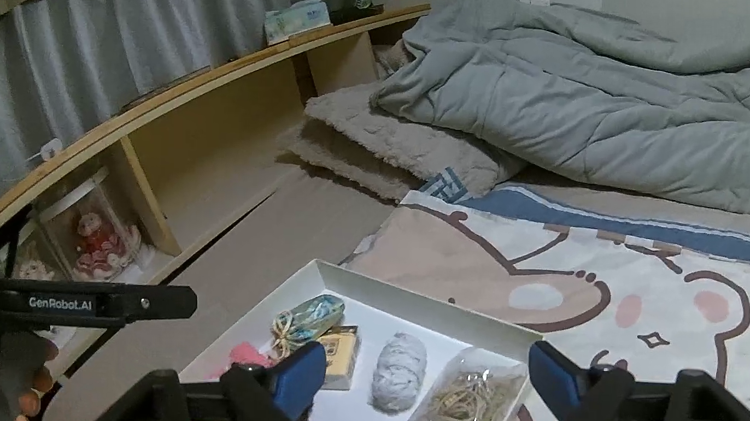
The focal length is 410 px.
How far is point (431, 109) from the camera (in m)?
0.70
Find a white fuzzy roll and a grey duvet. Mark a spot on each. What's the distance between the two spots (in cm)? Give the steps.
White fuzzy roll: at (399, 374), depth ~ 37.2 cm
Grey duvet: at (742, 128), depth ~ 55.6 cm
Gap across the image ~ 68.0 cm
Depth gap = 55.6 - 37.2 = 18.4 cm
Total distance = sqrt(gap across the image**2 + depth gap**2) = sqrt(68.0**2 + 18.4**2) = 70.4 cm
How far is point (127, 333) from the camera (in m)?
0.54
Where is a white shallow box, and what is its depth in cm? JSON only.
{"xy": [381, 310], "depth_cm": 50.0}
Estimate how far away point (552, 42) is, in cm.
79.2
